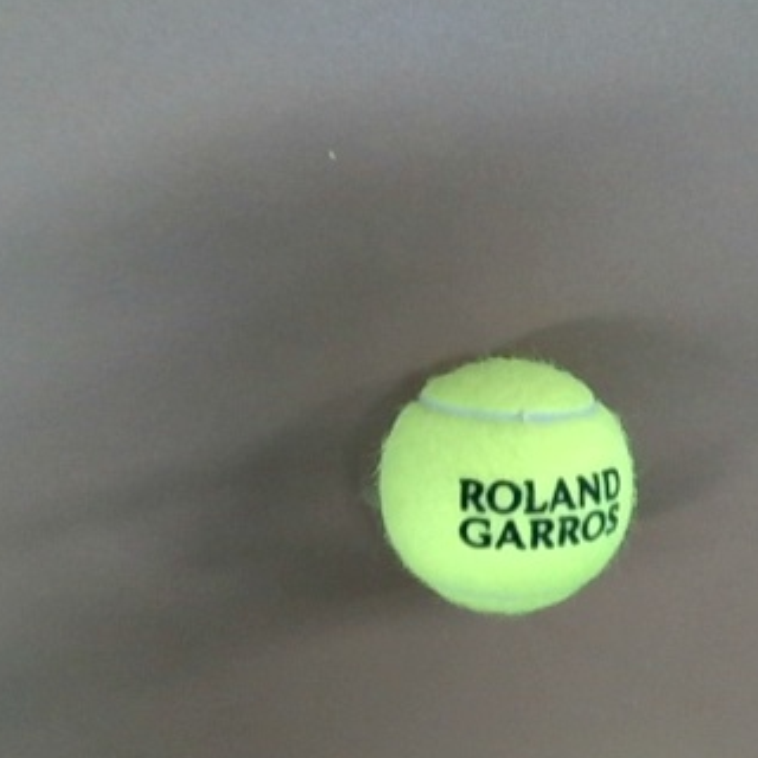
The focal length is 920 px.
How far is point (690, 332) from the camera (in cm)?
26.1
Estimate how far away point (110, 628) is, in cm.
30.7
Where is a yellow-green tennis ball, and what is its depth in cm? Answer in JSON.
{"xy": [505, 479], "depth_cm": 21.8}
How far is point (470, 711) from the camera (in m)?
0.327
